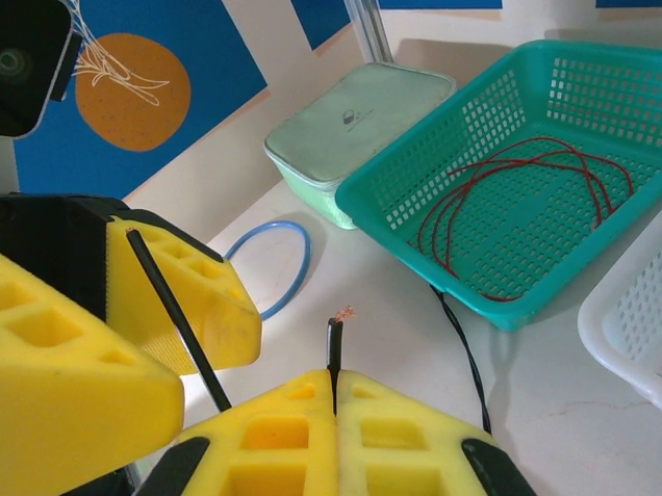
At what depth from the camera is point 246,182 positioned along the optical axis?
0.761 meters

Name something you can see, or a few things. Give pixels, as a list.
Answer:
- black cable [333, 336]

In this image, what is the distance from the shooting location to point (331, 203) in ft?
1.799

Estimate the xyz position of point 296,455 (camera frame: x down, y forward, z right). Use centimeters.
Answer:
(3.1, 6.1, -0.5)

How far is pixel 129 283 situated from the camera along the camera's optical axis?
133 millimetres

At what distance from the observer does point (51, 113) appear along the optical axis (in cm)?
54.1

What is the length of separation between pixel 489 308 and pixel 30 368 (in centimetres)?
30.1

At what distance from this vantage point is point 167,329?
0.431 ft

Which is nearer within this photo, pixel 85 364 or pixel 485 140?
pixel 85 364

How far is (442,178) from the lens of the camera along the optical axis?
1.764 feet

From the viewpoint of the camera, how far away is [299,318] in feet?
1.697

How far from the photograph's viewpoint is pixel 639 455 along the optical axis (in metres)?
0.305

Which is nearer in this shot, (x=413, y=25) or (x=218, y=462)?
(x=218, y=462)

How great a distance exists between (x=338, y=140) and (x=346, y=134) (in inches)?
0.58

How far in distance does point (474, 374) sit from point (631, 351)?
12.7 cm

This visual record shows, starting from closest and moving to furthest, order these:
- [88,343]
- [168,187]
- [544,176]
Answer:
[88,343], [544,176], [168,187]

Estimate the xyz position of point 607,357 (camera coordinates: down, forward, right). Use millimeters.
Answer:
(70, 260, 177)

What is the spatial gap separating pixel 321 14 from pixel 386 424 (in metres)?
0.782
